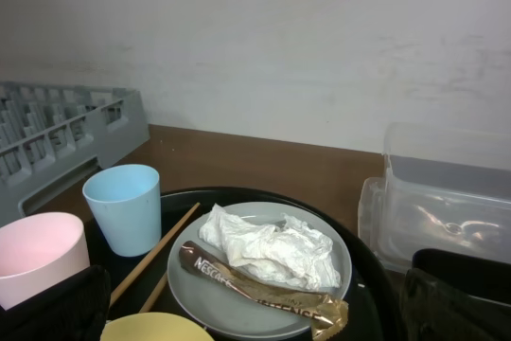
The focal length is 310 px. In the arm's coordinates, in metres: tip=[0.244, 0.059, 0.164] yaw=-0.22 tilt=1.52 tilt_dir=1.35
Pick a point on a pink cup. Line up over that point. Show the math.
Pink cup: at (32, 254)
Spot straight below the gripper: below the picture
Error right in the picture ≈ -0.197 m
Error up in the picture ≈ 0.135 m
Picture right, in the arm's axes = (cos(yaw), sin(yaw)) = (cos(-0.22), sin(-0.22)) = (0.976, -0.218)
Picture up, in the arm's axes = (-sin(yaw), cos(yaw)) = (0.218, 0.976)
Move = error right · picture right + error up · picture up = -0.197 · (0.976, -0.218) + 0.135 · (0.218, 0.976) = (-0.163, 0.175) m
Goal = tip + move = (0.244, 0.059) + (-0.163, 0.175) = (0.081, 0.234) m
Distance to move = √((-0.163)² + 0.175²) = 0.239 m
Lined up to begin with (within 0.02 m)? 0.239 ≥ 0.02, so no
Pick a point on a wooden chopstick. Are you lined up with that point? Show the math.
Wooden chopstick: at (146, 260)
Spot straight below the gripper: below the picture
Error right in the picture ≈ -0.118 m
Error up in the picture ≈ 0.181 m
Picture right, in the arm's axes = (cos(yaw), sin(yaw)) = (cos(-0.22), sin(-0.22)) = (0.976, -0.218)
Picture up, in the arm's axes = (-sin(yaw), cos(yaw)) = (0.218, 0.976)
Move = error right · picture right + error up · picture up = -0.118 · (0.976, -0.218) + 0.181 · (0.218, 0.976) = (-0.076, 0.202) m
Goal = tip + move = (0.244, 0.059) + (-0.076, 0.202) = (0.168, 0.261) m
Distance to move = √((-0.076)² + 0.202²) = 0.216 m
Lined up (within 0.02 m)? 0.216 ≥ 0.02, so no
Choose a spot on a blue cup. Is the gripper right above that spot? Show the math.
Blue cup: at (120, 190)
Spot straight below the gripper: below the picture
Error right in the picture ≈ -0.156 m
Error up in the picture ≈ 0.235 m
Picture right, in the arm's axes = (cos(yaw), sin(yaw)) = (cos(-0.22), sin(-0.22)) = (0.976, -0.218)
Picture up, in the arm's axes = (-sin(yaw), cos(yaw)) = (0.218, 0.976)
Move = error right · picture right + error up · picture up = -0.156 · (0.976, -0.218) + 0.235 · (0.218, 0.976) = (-0.101, 0.263) m
Goal = tip + move = (0.244, 0.059) + (-0.101, 0.263) = (0.143, 0.322) m
Distance to move = √((-0.101)² + 0.263²) = 0.282 m
Lined up (within 0.02 m)? 0.282 ≥ 0.02, so no
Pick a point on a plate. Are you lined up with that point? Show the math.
Plate: at (247, 321)
Spot straight below the gripper: below the picture
Error right in the picture ≈ -0.007 m
Error up in the picture ≈ 0.112 m
Picture right, in the arm's axes = (cos(yaw), sin(yaw)) = (cos(-0.22), sin(-0.22)) = (0.976, -0.218)
Picture up, in the arm's axes = (-sin(yaw), cos(yaw)) = (0.218, 0.976)
Move = error right · picture right + error up · picture up = -0.007 · (0.976, -0.218) + 0.112 · (0.218, 0.976) = (0.018, 0.111) m
Goal = tip + move = (0.244, 0.059) + (0.018, 0.111) = (0.262, 0.170) m
Distance to move = √(0.018² + 0.111²) = 0.112 m
Lined up (within 0.02 m)? 0.112 ≥ 0.02, so no
